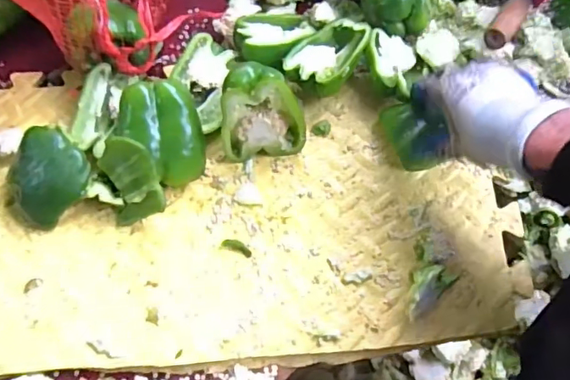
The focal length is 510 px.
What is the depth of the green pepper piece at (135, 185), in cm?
47.1
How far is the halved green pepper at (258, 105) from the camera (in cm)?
48.2
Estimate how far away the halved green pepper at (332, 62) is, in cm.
53.7
